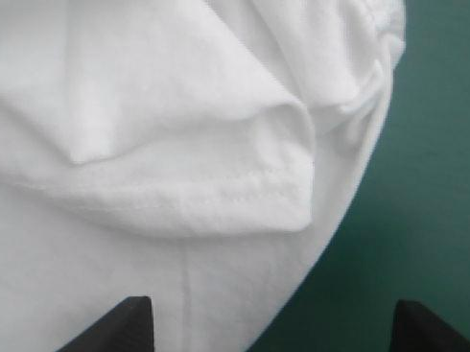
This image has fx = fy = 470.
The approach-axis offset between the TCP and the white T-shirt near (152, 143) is 21 millimeters.
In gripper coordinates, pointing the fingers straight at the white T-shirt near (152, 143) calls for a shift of 32 millimeters left and 45 millimeters up.
